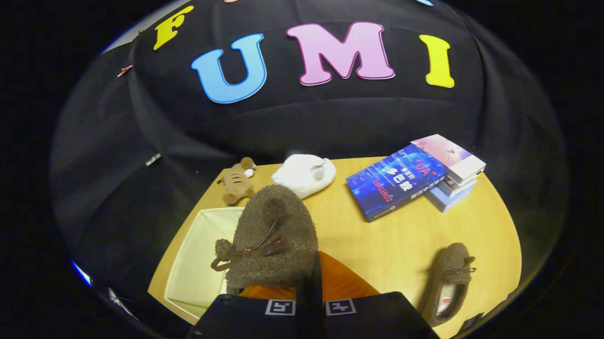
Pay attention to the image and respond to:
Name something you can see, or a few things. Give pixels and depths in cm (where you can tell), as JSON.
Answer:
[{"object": "brown fuzzy shoe", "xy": [274, 239]}, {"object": "wooden table", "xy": [394, 239], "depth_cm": 35.6}, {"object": "small brown plush toy", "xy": [236, 182], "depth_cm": 65.6}, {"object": "open cream storage box", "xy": [192, 267], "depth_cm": 28.0}, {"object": "white plush", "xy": [305, 174], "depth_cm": 51.1}]

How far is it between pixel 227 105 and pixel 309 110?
366mm

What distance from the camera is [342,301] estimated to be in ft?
0.193

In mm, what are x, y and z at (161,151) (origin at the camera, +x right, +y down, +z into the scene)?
(-851, -141, 828)

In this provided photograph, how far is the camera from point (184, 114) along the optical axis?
0.738 m

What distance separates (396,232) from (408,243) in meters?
0.047

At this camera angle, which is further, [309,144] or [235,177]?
[309,144]

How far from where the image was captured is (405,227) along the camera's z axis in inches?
14.61

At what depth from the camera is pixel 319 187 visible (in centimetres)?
53.6

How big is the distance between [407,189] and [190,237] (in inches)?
21.20

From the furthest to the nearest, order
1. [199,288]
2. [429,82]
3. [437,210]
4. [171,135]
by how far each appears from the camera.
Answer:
[171,135] > [429,82] > [437,210] > [199,288]

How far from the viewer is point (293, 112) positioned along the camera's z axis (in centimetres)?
69.2

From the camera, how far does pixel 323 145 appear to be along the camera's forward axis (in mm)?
773

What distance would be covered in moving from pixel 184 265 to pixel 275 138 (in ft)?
2.168

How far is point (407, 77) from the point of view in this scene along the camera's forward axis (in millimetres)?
522

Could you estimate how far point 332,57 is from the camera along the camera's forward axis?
0.524m

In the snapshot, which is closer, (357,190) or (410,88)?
(357,190)

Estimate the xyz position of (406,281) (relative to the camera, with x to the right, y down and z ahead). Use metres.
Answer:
(0.219, 0.268, 0.253)
